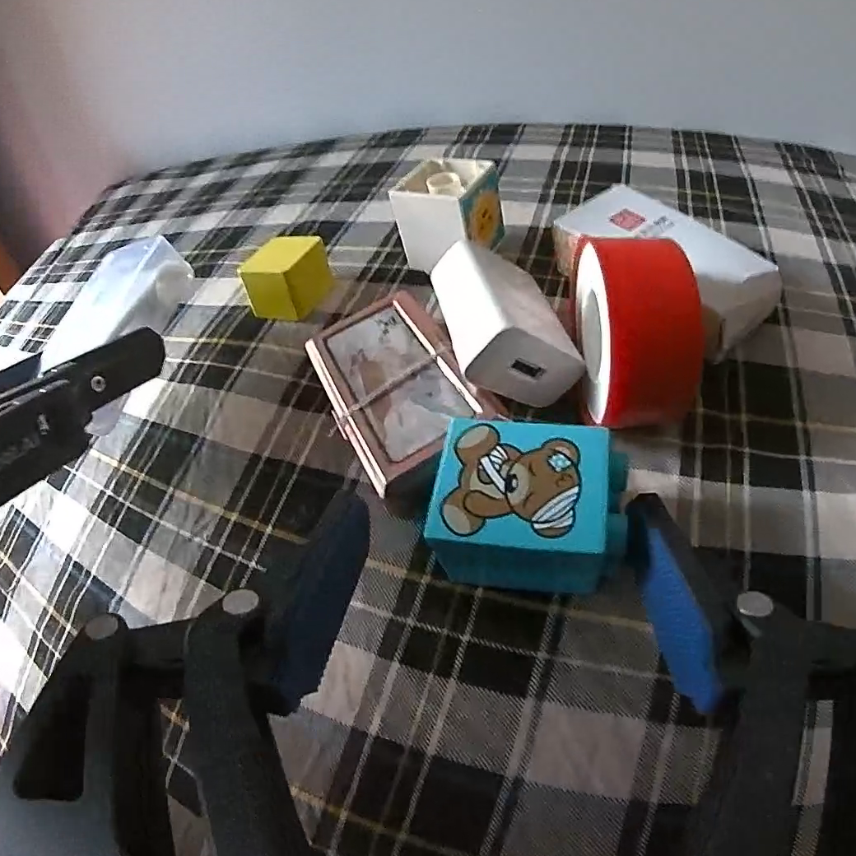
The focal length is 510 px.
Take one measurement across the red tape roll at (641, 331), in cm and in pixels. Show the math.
True span ≈ 4.7 cm
Edge pixels: (631, 237), (648, 426)
Span in pixels = sqrt((648 - 631)^2 + (426 - 237)^2) = 190 px
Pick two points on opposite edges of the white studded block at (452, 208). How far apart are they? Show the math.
True span ≈ 4.1 cm
Edge pixels: (397, 225), (498, 194)
Span in pixels = sqrt((498 - 397)^2 + (225 - 194)^2) = 106 px
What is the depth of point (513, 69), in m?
0.286
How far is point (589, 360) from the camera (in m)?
0.139
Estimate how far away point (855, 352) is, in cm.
15.2
